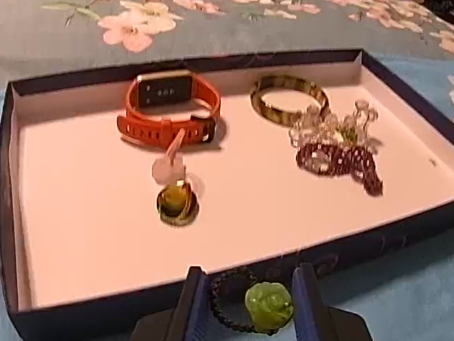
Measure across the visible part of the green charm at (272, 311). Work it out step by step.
True size ≈ 1.5 cm
Endpoints: (260, 282), (279, 328)
Size in the image = √((279 - 260)² + (328 - 282)²) = 50 px
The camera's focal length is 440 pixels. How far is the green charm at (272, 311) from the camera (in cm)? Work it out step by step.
Depth = focal length · true size / size in the image = 440 · 1.5 / 50 = 13.2 cm
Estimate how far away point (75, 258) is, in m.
0.20
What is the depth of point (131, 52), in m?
0.50
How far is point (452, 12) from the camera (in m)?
1.59
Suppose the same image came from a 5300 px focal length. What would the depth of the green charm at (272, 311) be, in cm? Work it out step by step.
Depth = focal length · true size / size in the image = 5300 · 1.5 / 50 = 159.0 cm
